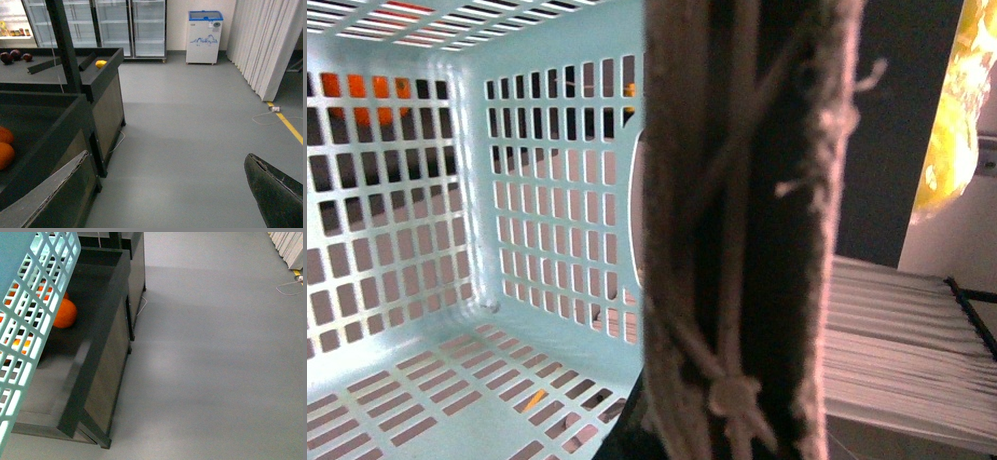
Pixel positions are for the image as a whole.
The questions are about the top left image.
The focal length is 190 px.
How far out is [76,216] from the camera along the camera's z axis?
0.288 ft

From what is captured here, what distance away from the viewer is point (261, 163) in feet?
0.288

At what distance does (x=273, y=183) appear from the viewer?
0.078m

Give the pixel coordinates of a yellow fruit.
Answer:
[101, 62]

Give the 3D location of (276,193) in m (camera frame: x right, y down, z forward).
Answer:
(0.052, 0.032, 0.077)

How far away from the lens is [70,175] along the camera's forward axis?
3.10 inches

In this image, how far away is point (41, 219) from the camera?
0.064 m

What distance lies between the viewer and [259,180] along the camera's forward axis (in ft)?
0.285

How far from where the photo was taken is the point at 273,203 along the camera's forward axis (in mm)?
79

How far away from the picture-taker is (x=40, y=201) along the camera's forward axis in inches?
2.56
